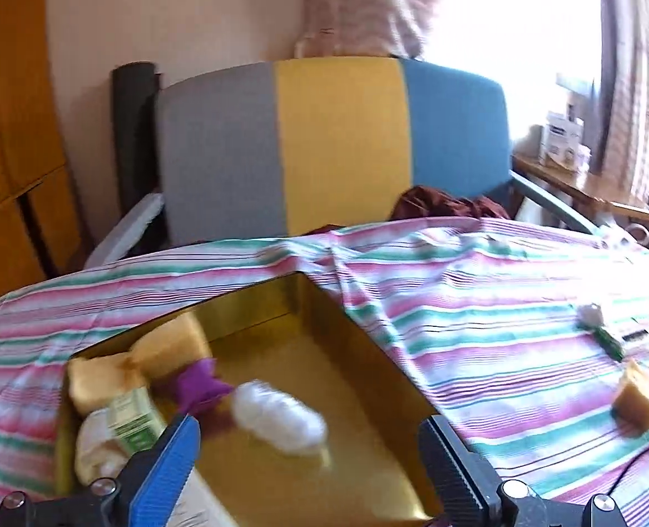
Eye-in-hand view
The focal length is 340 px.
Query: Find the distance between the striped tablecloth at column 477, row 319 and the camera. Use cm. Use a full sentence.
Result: The striped tablecloth at column 477, row 319 is at a depth of 37.2 centimetres.
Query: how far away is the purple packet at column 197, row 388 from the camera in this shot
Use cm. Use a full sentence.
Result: The range from the camera to the purple packet at column 197, row 388 is 26.2 centimetres.
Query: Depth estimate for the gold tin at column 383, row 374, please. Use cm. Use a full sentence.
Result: From where the picture was taken, the gold tin at column 383, row 374 is about 26.4 centimetres away.
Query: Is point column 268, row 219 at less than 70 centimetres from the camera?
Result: nope
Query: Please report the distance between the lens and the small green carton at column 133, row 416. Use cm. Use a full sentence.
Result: The distance between the lens and the small green carton at column 133, row 416 is 18.3 centimetres.
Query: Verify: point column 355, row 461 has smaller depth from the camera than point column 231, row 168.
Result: yep
